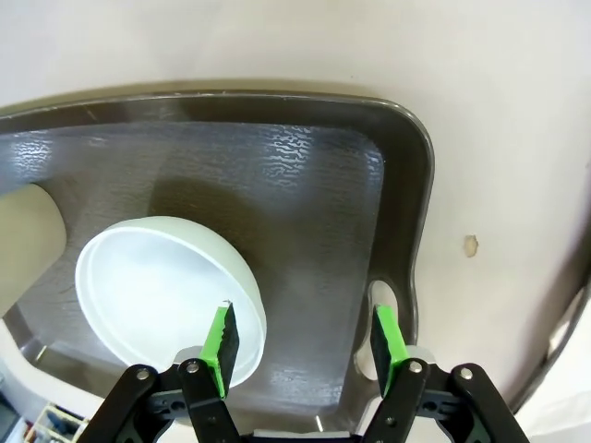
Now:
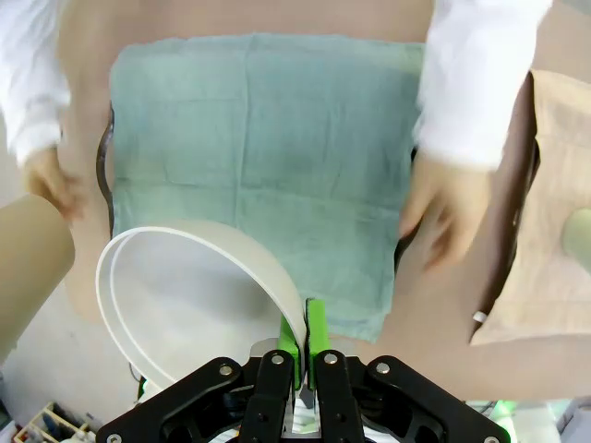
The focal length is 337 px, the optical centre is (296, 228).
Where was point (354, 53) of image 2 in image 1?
[263, 53]
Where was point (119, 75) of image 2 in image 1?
out of view
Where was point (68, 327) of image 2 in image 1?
hidden
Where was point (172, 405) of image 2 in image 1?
on the gripper
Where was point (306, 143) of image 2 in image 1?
hidden
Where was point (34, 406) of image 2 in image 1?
[38, 402]
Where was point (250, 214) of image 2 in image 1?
hidden
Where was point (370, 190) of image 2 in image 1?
[319, 313]
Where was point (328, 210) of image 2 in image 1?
hidden
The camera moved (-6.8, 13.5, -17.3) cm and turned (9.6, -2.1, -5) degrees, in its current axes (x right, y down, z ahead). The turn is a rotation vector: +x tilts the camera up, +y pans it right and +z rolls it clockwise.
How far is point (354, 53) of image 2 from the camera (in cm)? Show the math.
Match in image 1: (263, 53)
Lens distortion: too large to triangulate
Estimated depth: about 33.7 cm
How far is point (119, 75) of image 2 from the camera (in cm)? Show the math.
Match in image 1: out of view, so can't triangulate
Estimated depth: about 37.0 cm
